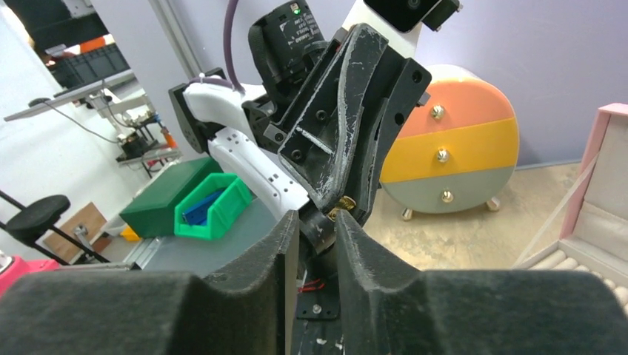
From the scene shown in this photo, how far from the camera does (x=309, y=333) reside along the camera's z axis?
1.587 ft

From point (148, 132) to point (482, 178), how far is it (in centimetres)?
163.0

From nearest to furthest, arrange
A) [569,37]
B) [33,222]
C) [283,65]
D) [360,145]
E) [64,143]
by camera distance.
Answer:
[360,145]
[283,65]
[569,37]
[33,222]
[64,143]

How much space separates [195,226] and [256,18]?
0.459 meters

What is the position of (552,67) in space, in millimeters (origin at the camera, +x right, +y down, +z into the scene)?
(423, -210, 577)

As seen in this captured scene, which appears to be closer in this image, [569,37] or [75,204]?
[569,37]

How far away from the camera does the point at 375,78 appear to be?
19.6cm

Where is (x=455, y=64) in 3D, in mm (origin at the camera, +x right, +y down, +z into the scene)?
(257, -224, 606)

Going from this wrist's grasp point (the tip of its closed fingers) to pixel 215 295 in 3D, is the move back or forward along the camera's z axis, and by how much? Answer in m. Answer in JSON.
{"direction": "back", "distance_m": 0.106}

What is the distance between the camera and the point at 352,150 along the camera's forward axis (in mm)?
162

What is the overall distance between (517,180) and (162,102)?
0.832 m

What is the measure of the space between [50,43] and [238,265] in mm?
1415

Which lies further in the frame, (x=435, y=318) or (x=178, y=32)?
(x=178, y=32)

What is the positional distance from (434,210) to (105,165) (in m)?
2.937

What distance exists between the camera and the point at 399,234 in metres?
0.601

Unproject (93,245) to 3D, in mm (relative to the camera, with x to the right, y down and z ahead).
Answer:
(-1860, 519, 2614)

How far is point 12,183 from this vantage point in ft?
6.947

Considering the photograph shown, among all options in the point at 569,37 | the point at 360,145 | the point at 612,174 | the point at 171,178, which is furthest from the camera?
the point at 171,178

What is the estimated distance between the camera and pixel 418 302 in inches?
1.61

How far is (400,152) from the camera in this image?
1.762 feet

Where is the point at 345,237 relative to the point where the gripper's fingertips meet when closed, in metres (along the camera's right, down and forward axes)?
(0.010, 0.003, -0.039)

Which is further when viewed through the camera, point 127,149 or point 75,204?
point 75,204

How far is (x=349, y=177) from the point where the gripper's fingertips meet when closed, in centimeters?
2.5

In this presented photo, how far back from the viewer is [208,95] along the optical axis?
44.3 cm

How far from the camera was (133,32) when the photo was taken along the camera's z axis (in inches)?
28.22

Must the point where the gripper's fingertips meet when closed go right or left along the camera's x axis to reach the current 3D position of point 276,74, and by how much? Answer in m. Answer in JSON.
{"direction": "left", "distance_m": 0.036}

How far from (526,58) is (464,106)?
0.211 meters
